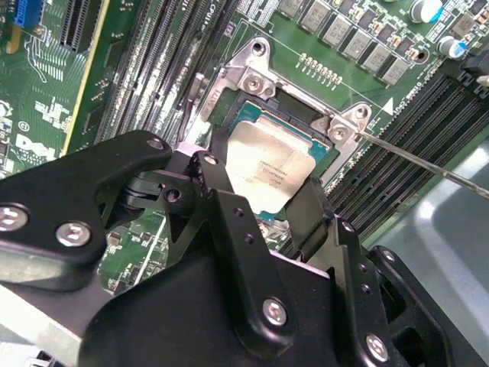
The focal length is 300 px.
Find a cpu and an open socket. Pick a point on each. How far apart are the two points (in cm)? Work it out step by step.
Cpu: pixel (269, 164), depth ≈ 14.3 cm
Open socket: pixel (252, 80), depth ≈ 13.0 cm
Difference in the image plane ≈ 3.6 cm
Depth difference = 14.3 - 13.0 = 1.3 cm
Total distance = √(difference in the image plane² + depth difference²) = √(3.6² + 1.3²) = 3.8 cm
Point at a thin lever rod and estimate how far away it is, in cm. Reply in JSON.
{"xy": [427, 164], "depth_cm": 10.4}
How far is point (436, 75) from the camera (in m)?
0.133
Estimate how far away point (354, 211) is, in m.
0.172
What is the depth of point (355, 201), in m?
0.169
